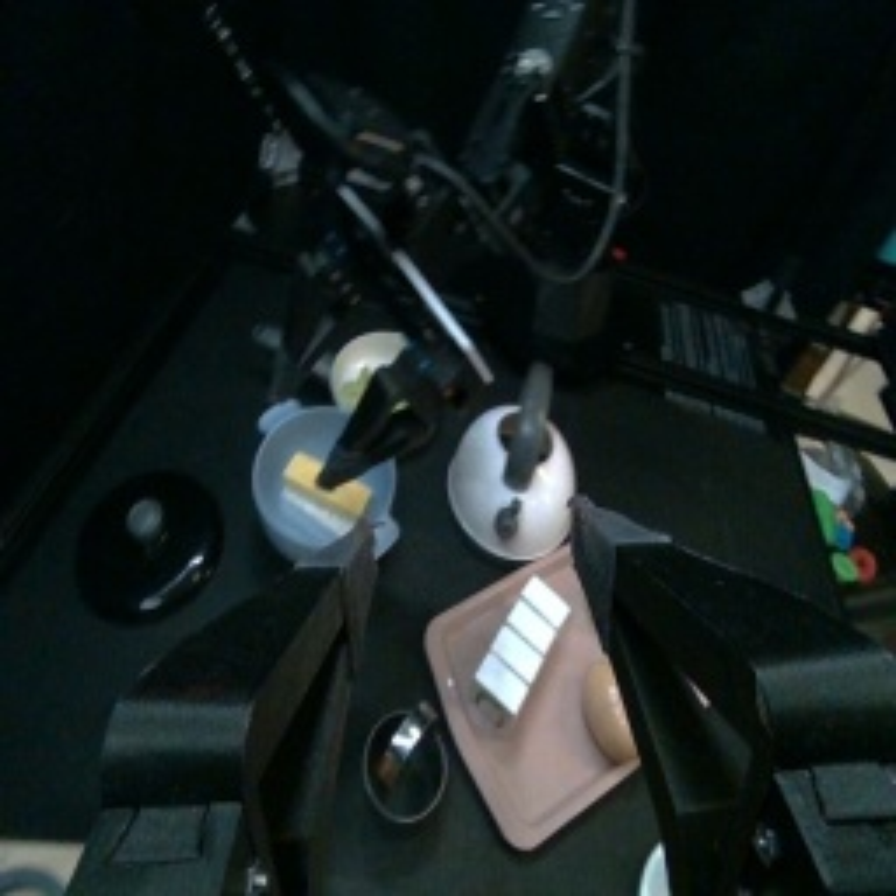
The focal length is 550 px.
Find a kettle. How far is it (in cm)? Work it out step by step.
Position in the image: (512, 474)
Opposite edges: (453, 460), (572, 460)
Size in pixels = 572 − 453 = 119 px
Physical size ≈ 11.0 cm
Depth = focal length × physical size / size in pixels = 550 × 11.0 / 119 = 50.8 cm
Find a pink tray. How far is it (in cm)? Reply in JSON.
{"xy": [540, 771], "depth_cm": 40.5}
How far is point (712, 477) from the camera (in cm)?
60.9
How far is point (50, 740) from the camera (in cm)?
37.2
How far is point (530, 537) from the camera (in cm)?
49.0
